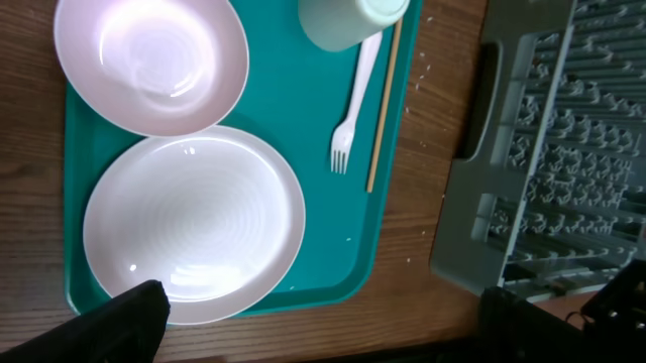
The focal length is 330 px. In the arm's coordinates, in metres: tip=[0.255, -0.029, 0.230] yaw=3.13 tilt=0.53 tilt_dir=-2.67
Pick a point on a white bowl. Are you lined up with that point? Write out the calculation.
White bowl: at (153, 53)
Spot straight below the gripper: (205, 169)
Error right in the image ~ -0.033 m
Error up in the image ~ 0.096 m
Image right, in the arm's axes = (cos(yaw), sin(yaw)) = (cos(3.13), sin(3.13)) = (-1.000, 0.012)
Image up, in the arm's axes = (-sin(yaw), cos(yaw)) = (-0.012, -1.000)
Move = error right * image right + error up * image up = -0.033 * (-1.000, 0.012) + 0.096 * (-0.012, -1.000) = (0.032, -0.096) m
Target = tip + move = (0.255, -0.029) + (0.032, -0.096) = (0.287, -0.125) m
Length of the move = sqrt(0.032**2 + (-0.096)**2) = 0.101 m
Lined up (within 0.02 m)? 0.101 >= 0.02, so no
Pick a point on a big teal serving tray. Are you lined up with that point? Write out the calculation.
Big teal serving tray: at (290, 109)
Spot straight below the gripper: (205, 169)
Error right in the image ~ 0.083 m
Error up in the image ~ 0.054 m
Image right, in the arm's axes = (cos(yaw), sin(yaw)) = (cos(3.13), sin(3.13)) = (-1.000, 0.012)
Image up, in the arm's axes = (-sin(yaw), cos(yaw)) = (-0.012, -1.000)
Move = error right * image right + error up * image up = 0.083 * (-1.000, 0.012) + 0.054 * (-0.012, -1.000) = (-0.084, -0.053) m
Target = tip + move = (0.255, -0.029) + (-0.084, -0.053) = (0.171, -0.082) m
Length of the move = sqrt((-0.084)**2 + (-0.053)**2) = 0.099 m
Lined up (within 0.02 m)? 0.099 >= 0.02, so no
